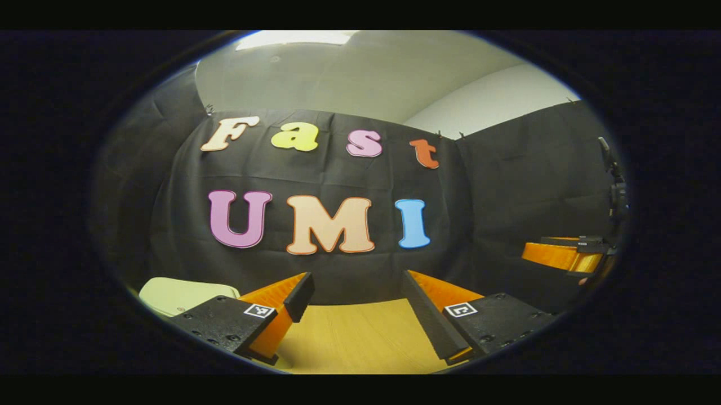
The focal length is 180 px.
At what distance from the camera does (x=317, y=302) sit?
0.646m

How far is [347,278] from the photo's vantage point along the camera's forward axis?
2.217ft

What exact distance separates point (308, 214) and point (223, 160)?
526mm

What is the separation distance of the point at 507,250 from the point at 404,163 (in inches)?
27.32

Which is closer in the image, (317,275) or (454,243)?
(317,275)

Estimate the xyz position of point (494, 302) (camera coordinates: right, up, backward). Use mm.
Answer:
(73, -61, -61)

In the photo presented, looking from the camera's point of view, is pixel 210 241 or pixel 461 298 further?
pixel 210 241

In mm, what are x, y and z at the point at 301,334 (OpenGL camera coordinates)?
(-217, -538, -452)

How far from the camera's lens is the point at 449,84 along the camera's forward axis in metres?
1.480

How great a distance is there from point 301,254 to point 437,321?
0.647 meters

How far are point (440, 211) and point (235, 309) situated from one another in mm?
876

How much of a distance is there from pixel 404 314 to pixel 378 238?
16.14 inches

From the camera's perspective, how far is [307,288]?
0.127m

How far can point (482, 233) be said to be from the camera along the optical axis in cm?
67.8

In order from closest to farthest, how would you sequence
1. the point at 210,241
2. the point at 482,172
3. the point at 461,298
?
the point at 461,298, the point at 210,241, the point at 482,172

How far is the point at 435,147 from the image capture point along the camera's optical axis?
90.1 centimetres

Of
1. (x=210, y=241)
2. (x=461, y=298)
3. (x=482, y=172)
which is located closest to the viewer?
(x=461, y=298)

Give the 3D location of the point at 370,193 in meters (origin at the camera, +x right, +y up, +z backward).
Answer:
(0.042, 0.054, -0.764)

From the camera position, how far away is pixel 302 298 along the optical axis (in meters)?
0.109

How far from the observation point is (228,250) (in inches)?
22.06

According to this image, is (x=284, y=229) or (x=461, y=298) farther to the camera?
(x=284, y=229)

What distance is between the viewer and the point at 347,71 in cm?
142.8

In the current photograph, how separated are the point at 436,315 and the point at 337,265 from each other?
64.7cm
